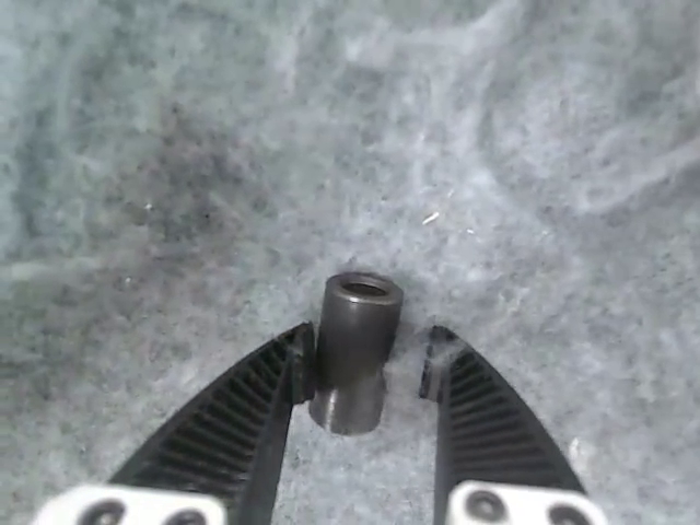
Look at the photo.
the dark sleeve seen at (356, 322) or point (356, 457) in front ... dark sleeve seen at (356, 322)
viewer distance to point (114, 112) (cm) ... 11.7
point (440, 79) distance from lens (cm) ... 11.3
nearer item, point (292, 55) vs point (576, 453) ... point (292, 55)
